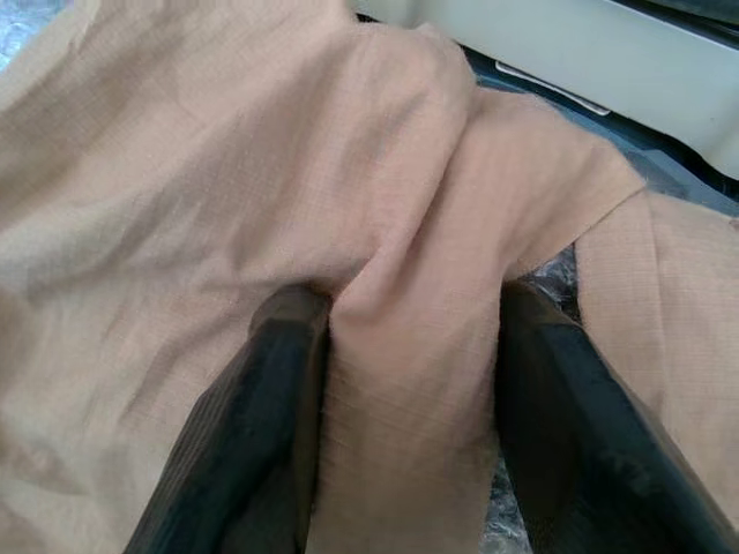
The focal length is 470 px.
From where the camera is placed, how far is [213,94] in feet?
0.313

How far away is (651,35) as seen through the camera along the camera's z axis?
1.094 feet

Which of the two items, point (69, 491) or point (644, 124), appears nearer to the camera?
point (69, 491)

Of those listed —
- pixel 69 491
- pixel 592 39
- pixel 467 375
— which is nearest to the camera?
pixel 467 375

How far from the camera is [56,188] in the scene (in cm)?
9.9

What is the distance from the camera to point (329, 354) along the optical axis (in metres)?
0.079

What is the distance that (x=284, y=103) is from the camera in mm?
90

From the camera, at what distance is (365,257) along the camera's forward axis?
0.085 metres

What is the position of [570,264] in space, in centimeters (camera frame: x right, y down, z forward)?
(3.9, -0.1, 9.1)

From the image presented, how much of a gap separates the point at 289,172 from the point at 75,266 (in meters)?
0.048

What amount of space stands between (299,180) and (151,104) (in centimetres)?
3.8

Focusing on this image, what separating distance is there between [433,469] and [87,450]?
0.246 ft

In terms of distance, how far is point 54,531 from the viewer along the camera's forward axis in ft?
0.341

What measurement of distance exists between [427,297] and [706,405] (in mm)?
57

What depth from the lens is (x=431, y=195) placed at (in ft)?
0.285

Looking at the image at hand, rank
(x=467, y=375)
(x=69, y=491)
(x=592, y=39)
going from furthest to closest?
(x=592, y=39) → (x=69, y=491) → (x=467, y=375)

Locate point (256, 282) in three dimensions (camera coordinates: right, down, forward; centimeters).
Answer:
(-2.2, 0.2, 9.0)

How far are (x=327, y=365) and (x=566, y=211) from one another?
2.15 inches

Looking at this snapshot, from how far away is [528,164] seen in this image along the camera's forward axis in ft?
0.293

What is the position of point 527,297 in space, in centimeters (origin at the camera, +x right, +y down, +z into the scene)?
(2.8, 0.5, 8.3)

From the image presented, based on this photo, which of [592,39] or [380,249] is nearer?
[380,249]

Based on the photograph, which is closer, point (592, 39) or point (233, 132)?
point (233, 132)

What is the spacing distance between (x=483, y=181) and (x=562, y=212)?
0.057ft
